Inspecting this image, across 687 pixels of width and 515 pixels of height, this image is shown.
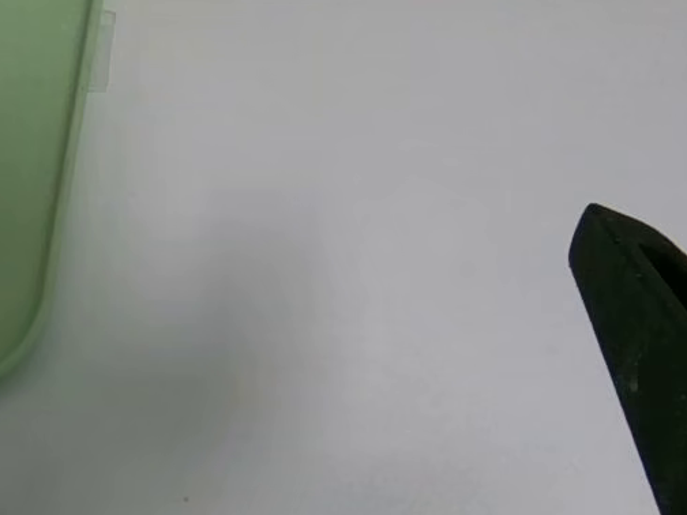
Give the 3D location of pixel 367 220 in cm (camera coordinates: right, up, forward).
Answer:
(0.6, 1.2, 29.1)

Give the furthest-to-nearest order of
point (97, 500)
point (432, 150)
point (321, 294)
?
point (432, 150) → point (321, 294) → point (97, 500)

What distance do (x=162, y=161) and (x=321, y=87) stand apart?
0.059 m

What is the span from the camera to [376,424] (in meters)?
0.272

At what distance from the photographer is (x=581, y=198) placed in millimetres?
305

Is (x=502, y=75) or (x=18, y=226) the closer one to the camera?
(x=18, y=226)

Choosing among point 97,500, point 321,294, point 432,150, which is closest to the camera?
point 97,500

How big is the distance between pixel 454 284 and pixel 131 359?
103 mm

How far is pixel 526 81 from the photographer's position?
0.315 m

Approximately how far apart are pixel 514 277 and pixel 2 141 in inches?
6.68

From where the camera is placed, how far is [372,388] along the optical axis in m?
0.275

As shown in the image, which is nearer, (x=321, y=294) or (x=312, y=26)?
(x=321, y=294)

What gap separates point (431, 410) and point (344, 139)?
0.091 meters

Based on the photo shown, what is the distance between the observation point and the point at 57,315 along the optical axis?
26.5 cm

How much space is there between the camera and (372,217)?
292 mm

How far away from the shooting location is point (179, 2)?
303 millimetres

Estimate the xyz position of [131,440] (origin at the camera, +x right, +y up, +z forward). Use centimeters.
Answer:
(-6.3, -5.5, 25.8)

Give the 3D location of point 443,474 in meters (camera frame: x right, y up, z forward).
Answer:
(0.028, -0.064, 0.272)

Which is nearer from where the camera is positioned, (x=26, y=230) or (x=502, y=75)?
(x=26, y=230)

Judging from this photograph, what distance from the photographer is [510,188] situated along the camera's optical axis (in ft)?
0.992

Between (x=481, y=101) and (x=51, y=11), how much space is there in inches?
5.85

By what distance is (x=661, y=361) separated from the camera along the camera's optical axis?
0.338ft

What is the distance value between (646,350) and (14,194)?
21.8cm
